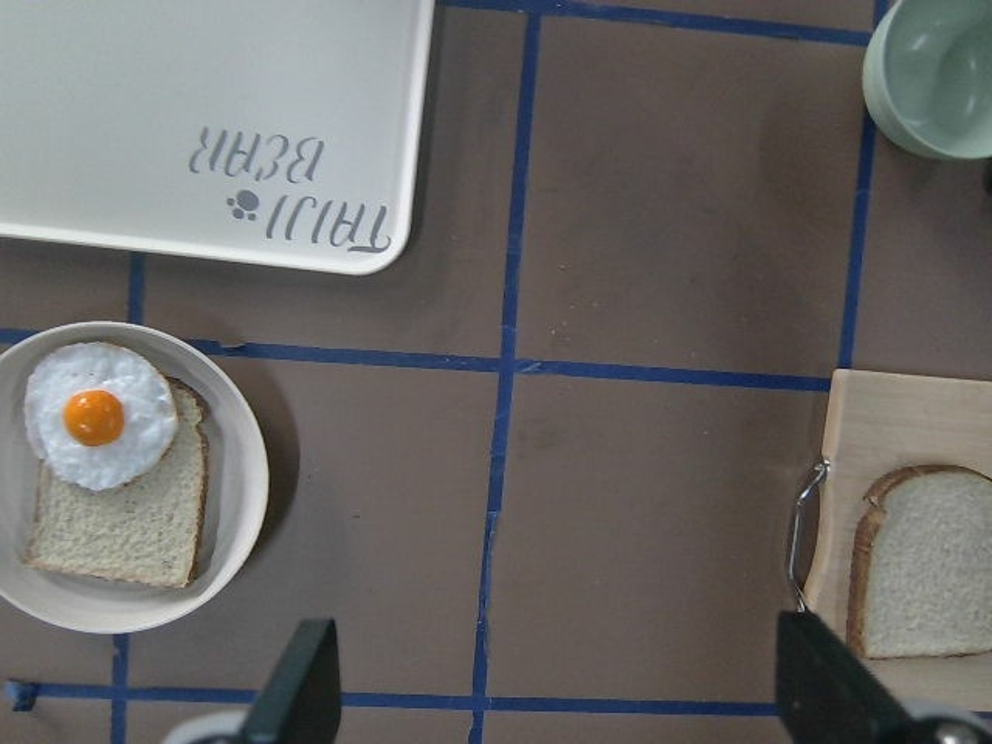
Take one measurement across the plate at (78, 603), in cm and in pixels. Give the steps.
Actual size ≈ 19.2 cm
Edge pixels: (134, 326), (134, 630)
Apparent size = 630 - 326 = 304 px
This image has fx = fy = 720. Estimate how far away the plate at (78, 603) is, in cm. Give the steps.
Distance from the camera = focal length · actual size / apparent size = 720 · 19.2 / 304 = 45.5 cm
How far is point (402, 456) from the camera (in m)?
0.483
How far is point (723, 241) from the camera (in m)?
0.486
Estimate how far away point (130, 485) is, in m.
0.453
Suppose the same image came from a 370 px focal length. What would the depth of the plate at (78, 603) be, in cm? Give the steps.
Distance from the camera = focal length · actual size / apparent size = 370 · 19.2 / 304 = 23.4 cm
